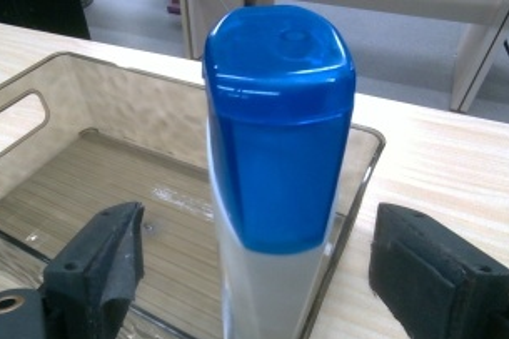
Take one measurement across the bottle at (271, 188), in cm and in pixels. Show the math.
Real size: about 2.9 cm
Endpoints: (212, 188), (336, 188)
Size in pixels = 336 - 212 = 124 px
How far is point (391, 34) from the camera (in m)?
1.78
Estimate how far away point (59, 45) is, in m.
0.48
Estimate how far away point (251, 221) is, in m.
0.08
